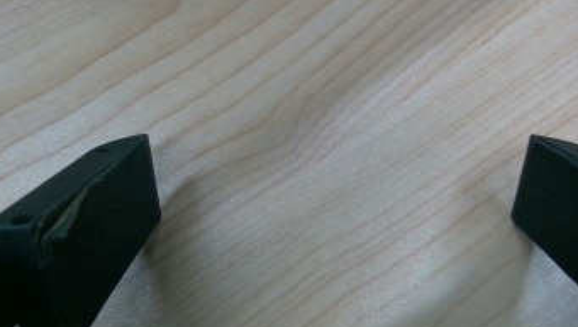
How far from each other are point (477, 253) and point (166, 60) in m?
0.081

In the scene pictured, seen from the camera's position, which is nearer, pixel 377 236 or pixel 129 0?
pixel 377 236

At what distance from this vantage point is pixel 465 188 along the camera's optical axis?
0.248ft

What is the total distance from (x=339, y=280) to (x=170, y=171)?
0.135 feet

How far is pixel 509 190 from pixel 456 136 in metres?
0.016

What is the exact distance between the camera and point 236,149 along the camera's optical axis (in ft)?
0.263

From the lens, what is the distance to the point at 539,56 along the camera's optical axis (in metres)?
0.087

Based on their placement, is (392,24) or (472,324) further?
(392,24)

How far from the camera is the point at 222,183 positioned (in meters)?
0.078

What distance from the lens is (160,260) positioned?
73 millimetres

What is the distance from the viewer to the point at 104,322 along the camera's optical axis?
0.069m

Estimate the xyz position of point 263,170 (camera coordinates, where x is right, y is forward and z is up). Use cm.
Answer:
(-0.5, 7.8, -0.1)

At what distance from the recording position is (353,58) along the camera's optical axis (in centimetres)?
8.8

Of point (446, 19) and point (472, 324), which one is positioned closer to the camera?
point (472, 324)

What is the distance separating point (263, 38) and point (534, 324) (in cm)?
8.3

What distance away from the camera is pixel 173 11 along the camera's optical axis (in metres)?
0.095

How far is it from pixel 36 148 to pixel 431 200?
3.36 inches

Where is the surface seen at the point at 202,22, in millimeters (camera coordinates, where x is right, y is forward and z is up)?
(-22, 93, 36)

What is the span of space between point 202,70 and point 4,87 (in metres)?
0.046

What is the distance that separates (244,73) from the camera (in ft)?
0.286

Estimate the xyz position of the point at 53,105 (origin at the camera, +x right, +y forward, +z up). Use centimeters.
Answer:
(-5.4, 8.6, 1.3)
